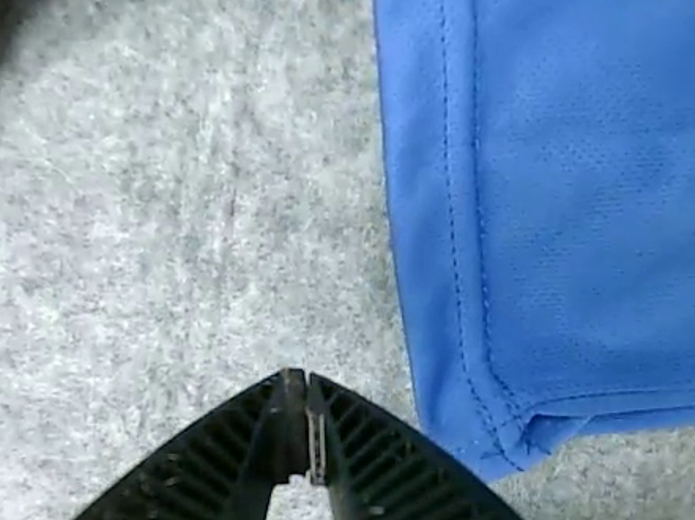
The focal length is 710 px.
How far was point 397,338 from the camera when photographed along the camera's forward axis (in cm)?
15.9

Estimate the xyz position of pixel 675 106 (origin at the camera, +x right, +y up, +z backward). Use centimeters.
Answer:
(6.5, 3.0, -14.4)

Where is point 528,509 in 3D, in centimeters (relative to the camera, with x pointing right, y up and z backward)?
(4.2, -5.8, -16.6)

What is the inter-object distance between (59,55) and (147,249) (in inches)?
1.71

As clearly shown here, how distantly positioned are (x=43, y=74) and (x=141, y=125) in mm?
22

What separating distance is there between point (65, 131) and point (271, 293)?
0.055 meters

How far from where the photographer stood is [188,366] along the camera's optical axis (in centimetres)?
16.4

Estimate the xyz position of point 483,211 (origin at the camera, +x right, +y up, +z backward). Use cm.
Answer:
(2.8, 1.0, -15.0)

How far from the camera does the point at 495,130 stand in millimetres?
146

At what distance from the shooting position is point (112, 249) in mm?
157

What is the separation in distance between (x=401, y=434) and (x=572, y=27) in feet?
0.281

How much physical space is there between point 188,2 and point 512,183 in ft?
0.245

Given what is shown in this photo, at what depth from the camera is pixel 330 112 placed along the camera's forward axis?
0.482 ft

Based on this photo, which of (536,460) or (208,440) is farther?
(536,460)

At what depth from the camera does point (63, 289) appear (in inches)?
6.31

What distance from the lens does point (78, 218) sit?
156 mm

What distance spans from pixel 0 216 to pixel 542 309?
120mm

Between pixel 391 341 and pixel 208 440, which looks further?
pixel 391 341

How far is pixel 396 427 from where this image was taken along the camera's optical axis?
110mm

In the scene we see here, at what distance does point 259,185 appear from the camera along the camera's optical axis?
15.2 cm

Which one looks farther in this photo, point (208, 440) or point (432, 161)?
point (432, 161)
